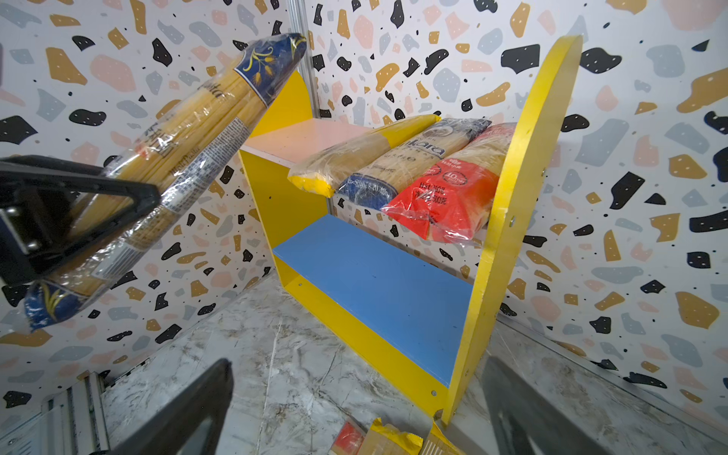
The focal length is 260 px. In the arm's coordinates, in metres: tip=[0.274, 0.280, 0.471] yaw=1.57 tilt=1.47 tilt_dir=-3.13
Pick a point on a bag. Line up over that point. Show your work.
Bag: at (177, 157)
Where the gripper would land: below the picture
Gap right in the picture ≈ -0.133 m
Gap up in the picture ≈ 0.138 m
Picture right, in the arm's axes = (cos(yaw), sin(yaw)) = (cos(1.57), sin(1.57)) = (0.001, 1.000)
Picture up, in the arm's axes = (-sin(yaw), cos(yaw)) = (-1.000, 0.001)
Move = gap right * picture right + gap up * picture up = -0.133 * (0.001, 1.000) + 0.138 * (-1.000, 0.001) = (-0.138, -0.133) m
Target = tip + move = (0.274, 0.280) + (-0.138, -0.133) = (0.136, 0.147) m
Distance to move = sqrt((-0.138)^2 + (-0.133)^2) = 0.192 m
Lined up before moving (within 0.02 m)? 0.192 >= 0.02, so no
